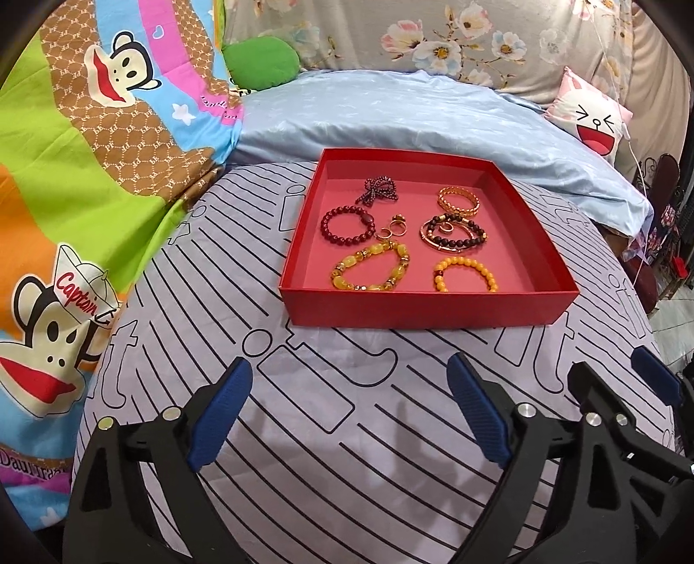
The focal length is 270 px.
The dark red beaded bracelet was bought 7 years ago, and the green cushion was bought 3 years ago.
Report the depth value at the dark beaded bow near (378, 191).
Answer:
319mm.
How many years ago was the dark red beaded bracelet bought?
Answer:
The dark red beaded bracelet was bought 7 years ago.
What depth would a depth sensor at the camera report for the point at (552, 338)?
Answer:
190mm.
Which one is deeper in the image, the point at (314, 57) or the red tray near (425, 310)?
Answer:
The point at (314, 57).
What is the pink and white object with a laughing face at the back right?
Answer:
It is a cushion with a cartoon animal face.
what is distance of the point at (135, 266) to the camera
Answer:
283mm.
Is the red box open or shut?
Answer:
Open
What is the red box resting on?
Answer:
The red box is resting on a grey cloth with black lines and letters.
